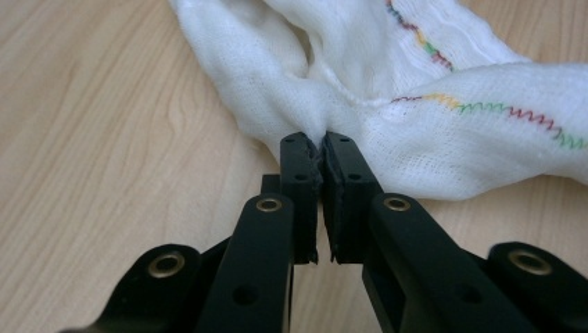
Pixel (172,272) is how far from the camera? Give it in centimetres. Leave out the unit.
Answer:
6.0
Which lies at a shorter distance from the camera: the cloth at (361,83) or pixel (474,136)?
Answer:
pixel (474,136)
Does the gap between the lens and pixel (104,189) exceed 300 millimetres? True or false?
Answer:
False
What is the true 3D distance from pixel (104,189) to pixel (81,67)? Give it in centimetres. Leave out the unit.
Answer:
8.0
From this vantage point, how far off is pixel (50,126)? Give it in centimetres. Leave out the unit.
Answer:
15.9
